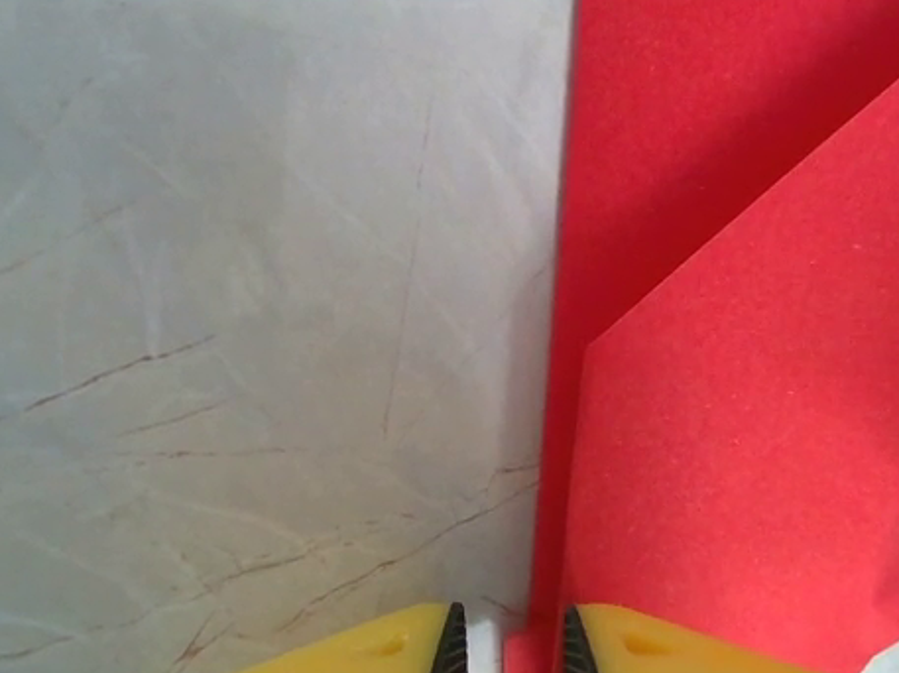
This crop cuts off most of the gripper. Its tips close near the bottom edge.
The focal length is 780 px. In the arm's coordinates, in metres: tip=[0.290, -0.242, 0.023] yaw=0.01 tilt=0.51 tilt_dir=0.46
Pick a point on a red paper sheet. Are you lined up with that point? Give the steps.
Red paper sheet: at (791, 406)
Where the gripper would land: (490, 615)
Gap right in the image ~ 0.046 m
Gap up in the image ~ 0.022 m
Image right, in the arm's axes = (cos(yaw), sin(yaw)) = (cos(0.01), sin(0.01)) = (1.000, 0.010)
Image up, in the arm's axes = (-sin(yaw), cos(yaw)) = (-0.010, 1.000)
Move = gap right * image right + gap up * image up = 0.046 * (1.000, 0.010) + 0.022 * (-0.010, 1.000) = (0.046, 0.022) m
Goal = tip + move = (0.290, -0.242) + (0.046, 0.022) = (0.336, -0.220) m
Length of the move = sqrt(0.046**2 + 0.022**2) = 0.051 m
Lined up (within 0.02 m)? 0.051 >= 0.02, so no
